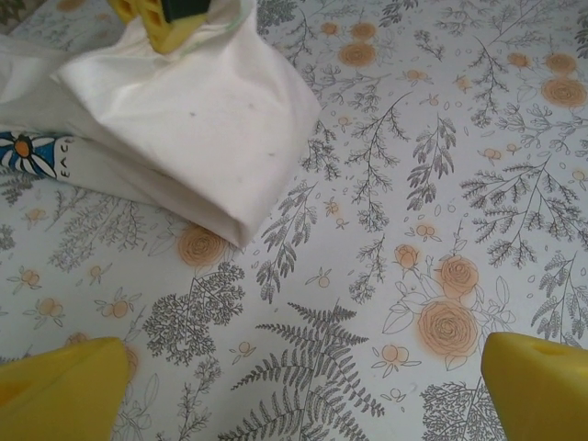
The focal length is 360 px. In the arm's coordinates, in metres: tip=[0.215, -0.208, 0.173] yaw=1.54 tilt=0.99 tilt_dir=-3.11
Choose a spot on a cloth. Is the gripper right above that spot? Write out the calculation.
Cloth: at (180, 130)
Where the gripper would land: (328, 398)
Gap right in the image: about -0.084 m
Gap up in the image: about 0.150 m
Image right, in the arm's axes = (cos(yaw), sin(yaw)) = (cos(1.54), sin(1.54)) = (0.031, 1.000)
Image up, in the arm's axes = (-sin(yaw), cos(yaw)) = (-1.000, 0.031)
Move = gap right * image right + gap up * image up = -0.084 * (0.031, 1.000) + 0.150 * (-1.000, 0.031) = (-0.153, -0.079) m
Goal = tip + move = (0.215, -0.208) + (-0.153, -0.079) = (0.062, -0.287) m
Distance to move = sqrt((-0.153)^2 + (-0.079)^2) = 0.172 m
Lined up (within 0.02 m)? 0.172 >= 0.02, so no
